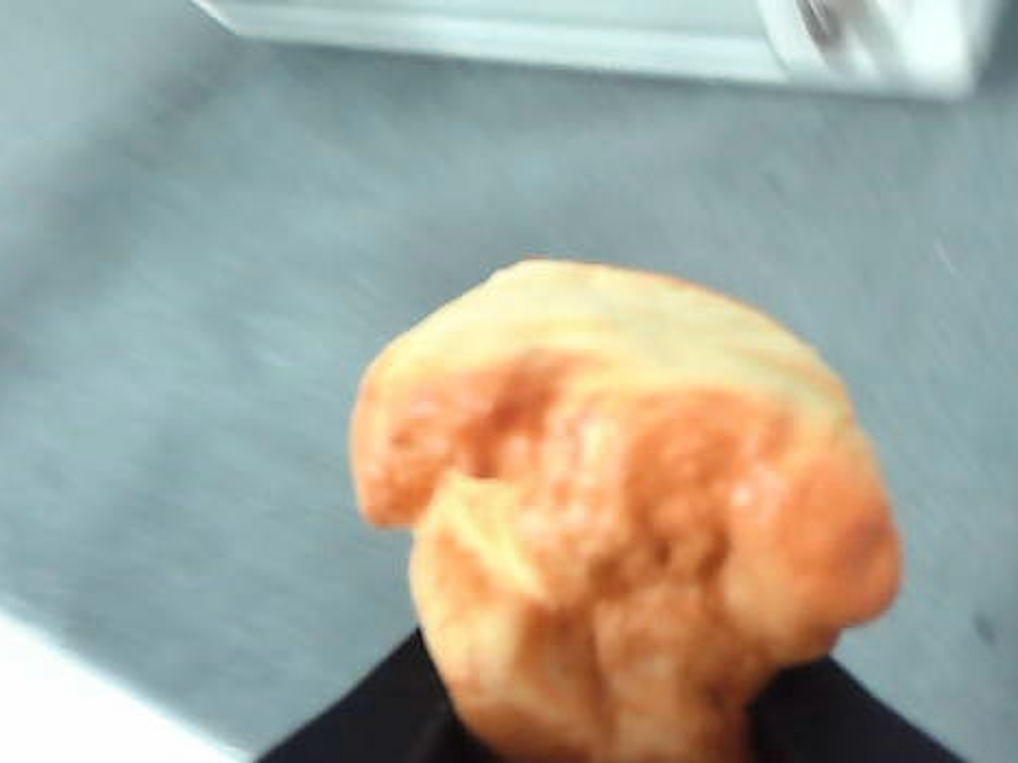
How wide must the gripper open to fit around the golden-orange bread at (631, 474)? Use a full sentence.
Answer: The true width of the golden-orange bread at (631, 474) is 1.7 in.
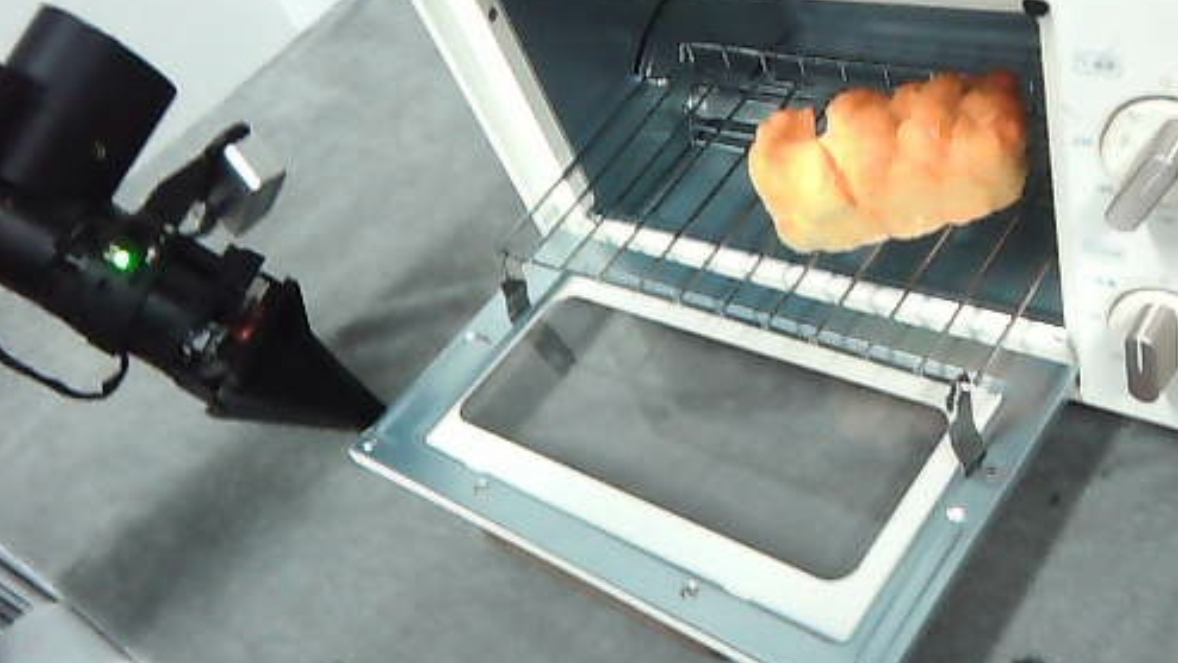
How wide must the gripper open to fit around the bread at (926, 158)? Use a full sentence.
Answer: The true width of the bread at (926, 158) is 2.2 in.
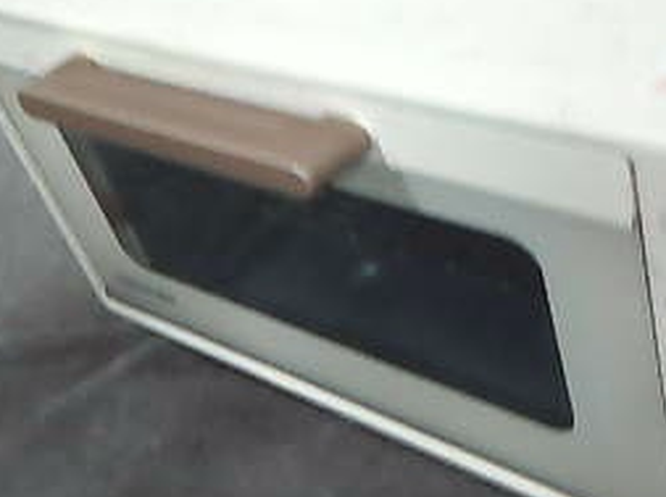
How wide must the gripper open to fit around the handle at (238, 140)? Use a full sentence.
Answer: The true width of the handle at (238, 140) is 0.9 in.
